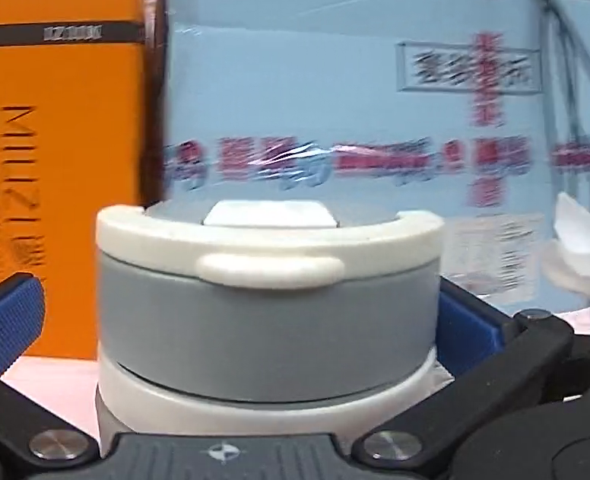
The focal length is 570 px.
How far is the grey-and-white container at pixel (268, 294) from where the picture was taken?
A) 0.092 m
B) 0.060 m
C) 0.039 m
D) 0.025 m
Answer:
A
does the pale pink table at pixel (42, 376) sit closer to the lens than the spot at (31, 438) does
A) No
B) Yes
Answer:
A
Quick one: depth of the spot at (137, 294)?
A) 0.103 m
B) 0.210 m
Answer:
A
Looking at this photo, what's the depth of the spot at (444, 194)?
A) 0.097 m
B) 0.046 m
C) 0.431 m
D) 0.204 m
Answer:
C
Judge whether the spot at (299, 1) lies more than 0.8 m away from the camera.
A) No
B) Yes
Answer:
A
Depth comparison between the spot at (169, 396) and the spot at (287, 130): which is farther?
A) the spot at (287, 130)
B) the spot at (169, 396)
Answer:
A
